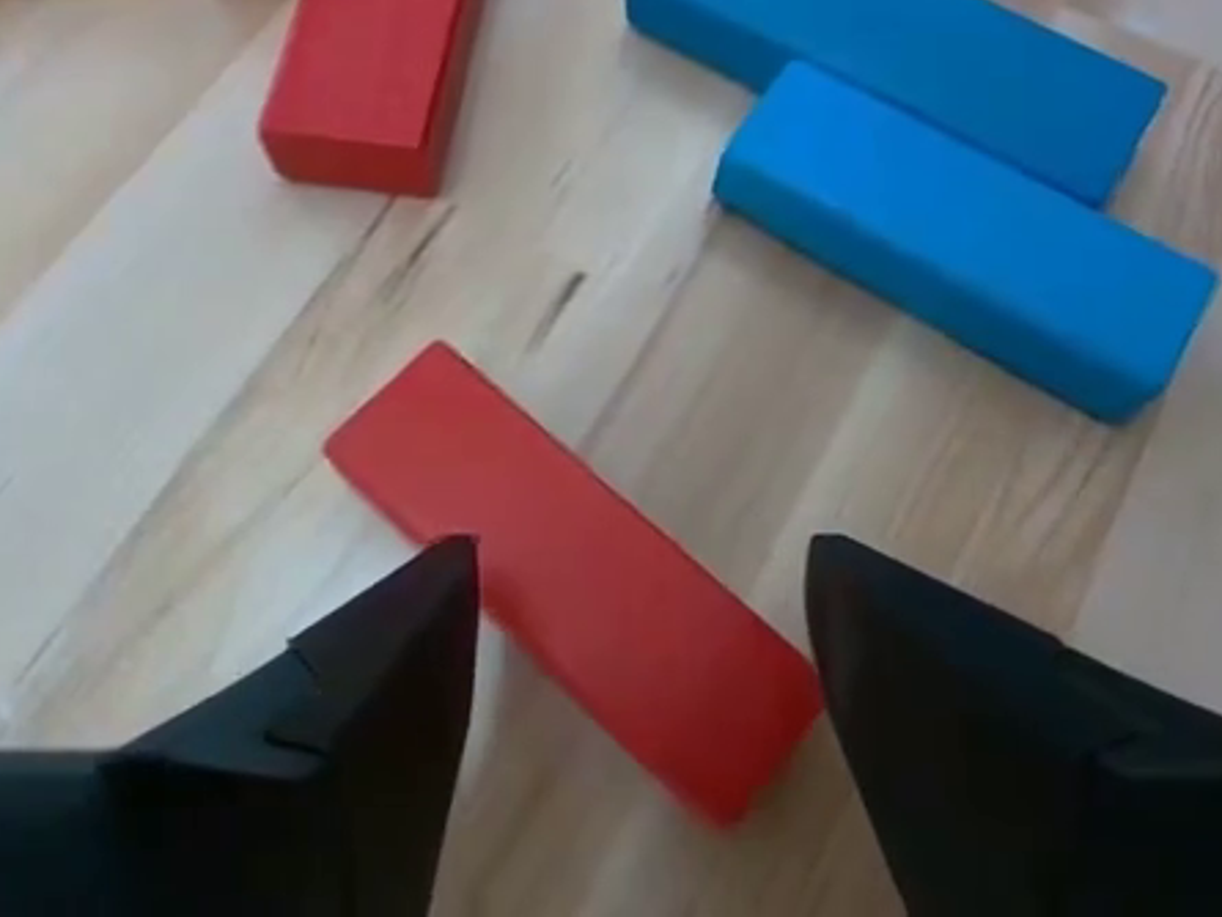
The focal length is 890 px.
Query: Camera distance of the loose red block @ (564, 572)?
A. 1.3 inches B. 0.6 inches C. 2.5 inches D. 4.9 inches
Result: D.
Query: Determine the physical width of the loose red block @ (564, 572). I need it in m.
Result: 0.025 meters
